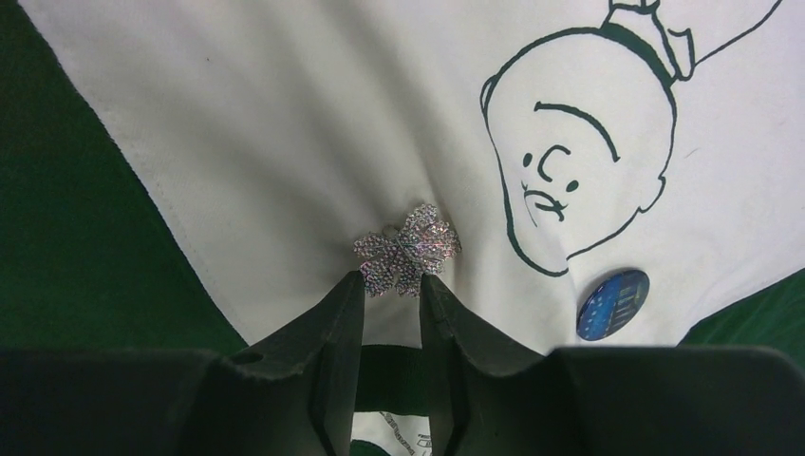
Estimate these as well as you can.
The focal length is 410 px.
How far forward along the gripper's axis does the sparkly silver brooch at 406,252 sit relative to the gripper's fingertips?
About 6 millimetres.

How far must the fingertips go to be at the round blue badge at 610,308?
About 120 millimetres.

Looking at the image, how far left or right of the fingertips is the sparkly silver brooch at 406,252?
Right: 6 millimetres.

